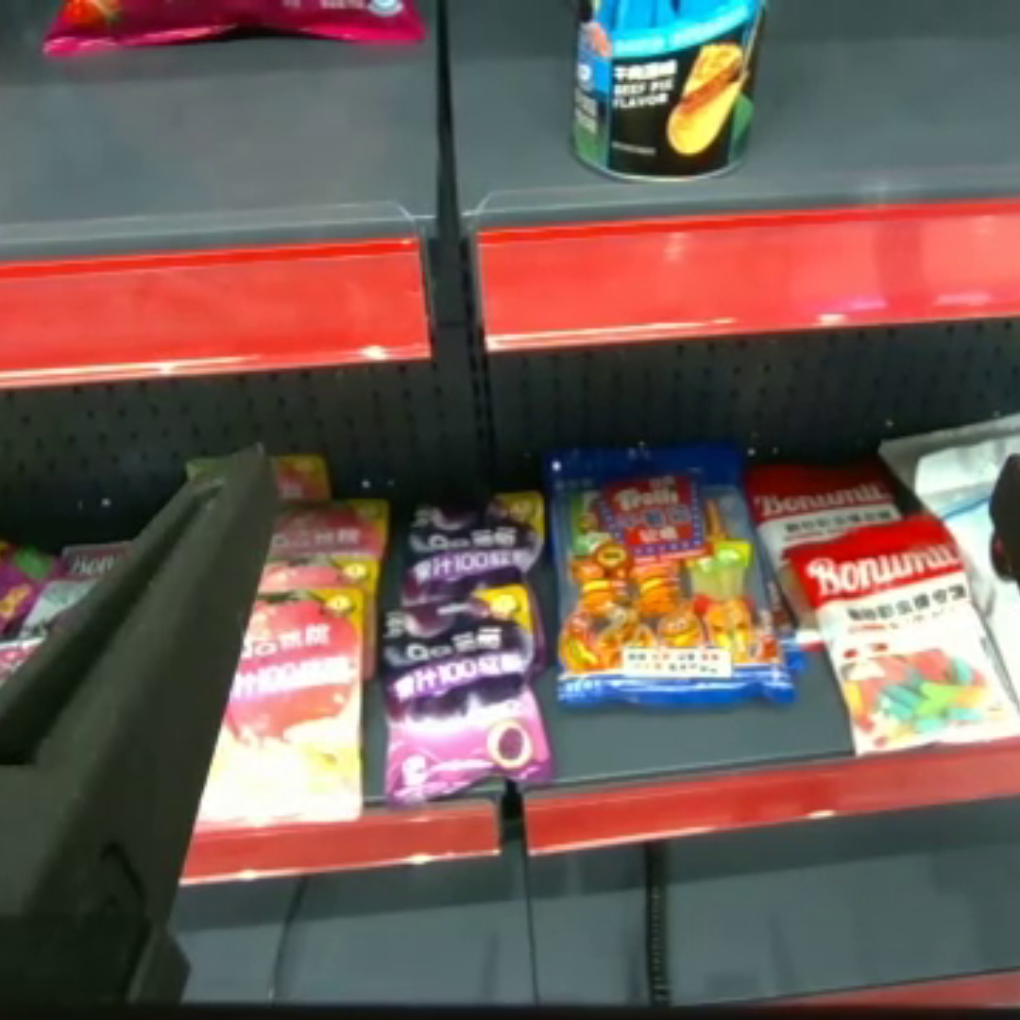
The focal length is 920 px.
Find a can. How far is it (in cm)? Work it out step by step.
Position in the image: (664, 94)
Opposite edges: (576, 90), (752, 90)
Span in the image = 752 - 576 = 176 px
Actual span ≈ 6.0 cm
Depth = focal length × actual span / span in the image = 920 × 6.0 / 176 = 31.4 cm
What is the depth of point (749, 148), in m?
0.33
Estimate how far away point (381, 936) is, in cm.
93.2
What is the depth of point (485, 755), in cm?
60.8
